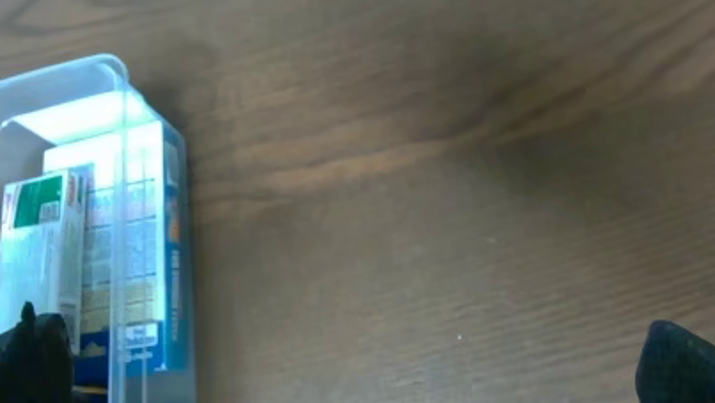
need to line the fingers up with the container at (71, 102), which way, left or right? left
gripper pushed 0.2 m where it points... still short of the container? yep
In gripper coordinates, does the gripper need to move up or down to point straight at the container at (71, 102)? down
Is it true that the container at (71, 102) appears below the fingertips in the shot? nope
